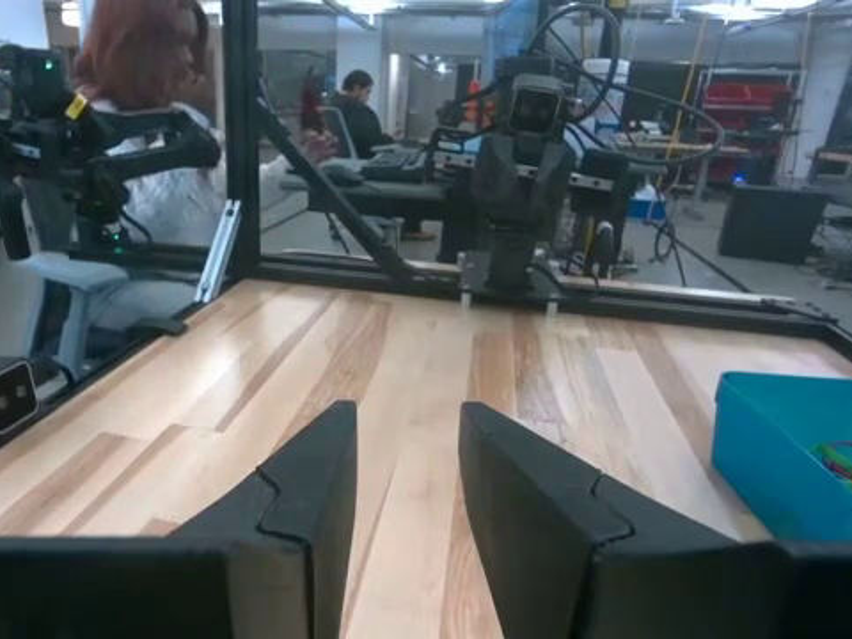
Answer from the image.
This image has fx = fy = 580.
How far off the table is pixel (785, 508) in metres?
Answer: 0.027
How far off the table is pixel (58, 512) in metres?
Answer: 0.000
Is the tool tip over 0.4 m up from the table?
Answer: no
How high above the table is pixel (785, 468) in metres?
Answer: 0.049
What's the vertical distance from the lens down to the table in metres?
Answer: 0.246
